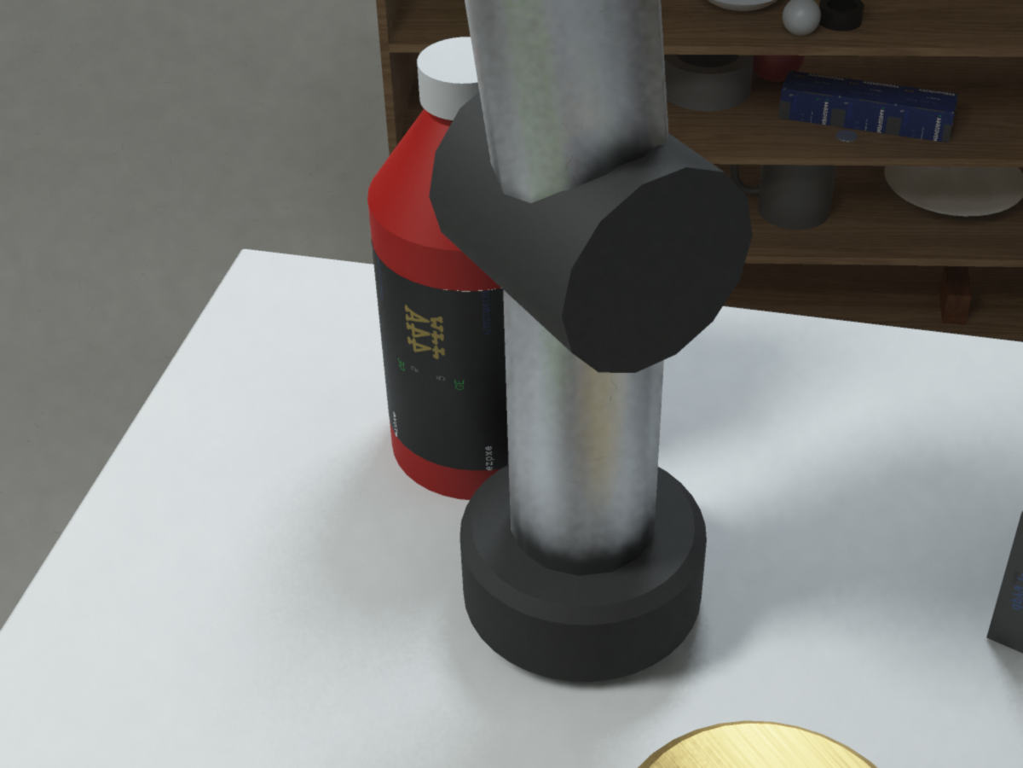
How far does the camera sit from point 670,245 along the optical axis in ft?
1.244

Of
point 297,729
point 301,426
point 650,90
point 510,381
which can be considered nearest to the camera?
point 650,90

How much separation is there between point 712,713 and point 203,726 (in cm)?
15.8

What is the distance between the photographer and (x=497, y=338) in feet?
1.612

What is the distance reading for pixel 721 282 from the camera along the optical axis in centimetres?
39.9

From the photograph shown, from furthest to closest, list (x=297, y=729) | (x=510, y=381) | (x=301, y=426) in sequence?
1. (x=301, y=426)
2. (x=297, y=729)
3. (x=510, y=381)

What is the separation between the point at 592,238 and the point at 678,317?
46mm

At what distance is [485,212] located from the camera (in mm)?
391

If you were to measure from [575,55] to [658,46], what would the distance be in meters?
0.026

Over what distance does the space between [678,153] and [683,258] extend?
28 millimetres

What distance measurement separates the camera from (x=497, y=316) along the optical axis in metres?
0.485

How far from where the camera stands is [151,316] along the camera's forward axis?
2142mm

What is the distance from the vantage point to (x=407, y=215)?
0.473 m

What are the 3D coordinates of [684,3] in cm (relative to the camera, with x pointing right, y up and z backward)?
(19.1, 42.0, -165.2)

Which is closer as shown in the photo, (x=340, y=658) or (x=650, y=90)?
(x=650, y=90)

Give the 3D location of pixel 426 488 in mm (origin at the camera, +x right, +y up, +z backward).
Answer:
(-31, -38, -543)

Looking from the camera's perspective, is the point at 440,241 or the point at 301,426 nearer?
the point at 440,241

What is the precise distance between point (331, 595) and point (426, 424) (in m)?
0.067

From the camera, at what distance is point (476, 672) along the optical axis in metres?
0.479

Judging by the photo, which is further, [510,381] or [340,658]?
[340,658]

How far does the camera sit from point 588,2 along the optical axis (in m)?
0.335

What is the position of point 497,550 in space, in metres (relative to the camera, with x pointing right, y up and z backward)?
(-0.004, -0.053, -0.471)

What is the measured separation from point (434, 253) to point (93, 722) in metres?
0.181
